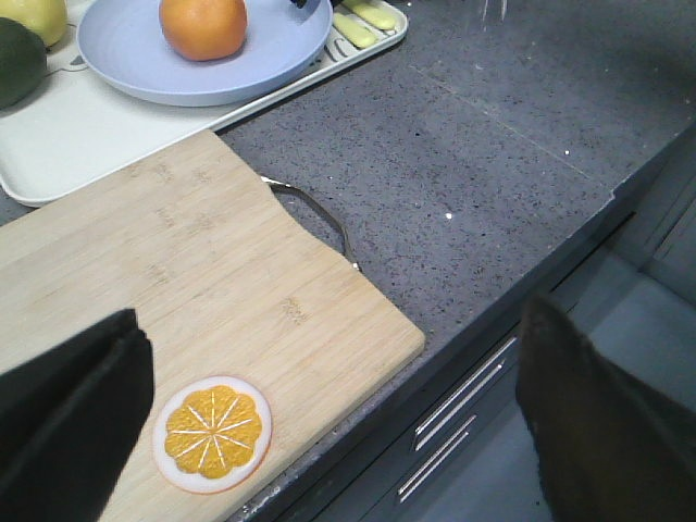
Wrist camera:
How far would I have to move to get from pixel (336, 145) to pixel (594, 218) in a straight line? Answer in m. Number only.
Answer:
0.198
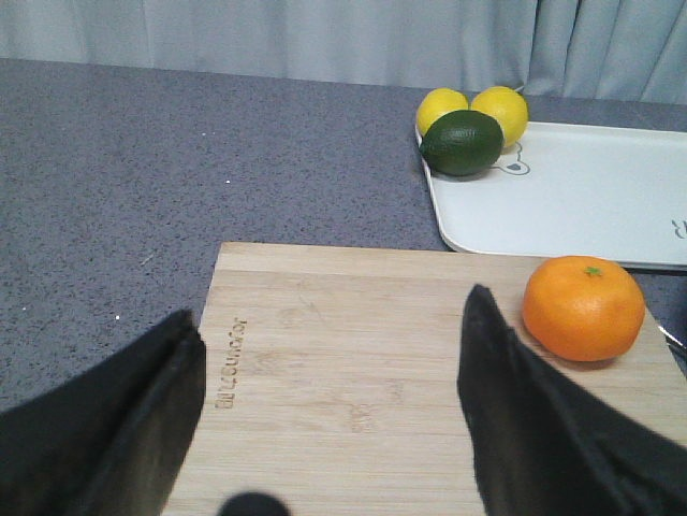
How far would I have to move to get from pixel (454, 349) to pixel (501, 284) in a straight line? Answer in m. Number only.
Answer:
0.083
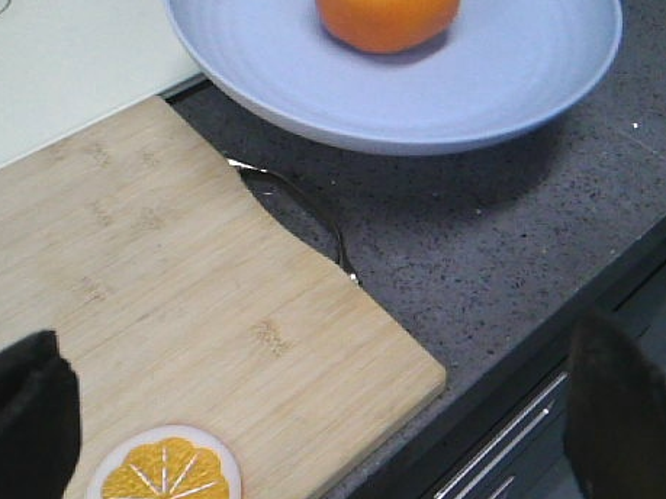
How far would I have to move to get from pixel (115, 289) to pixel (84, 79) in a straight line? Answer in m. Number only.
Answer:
0.176
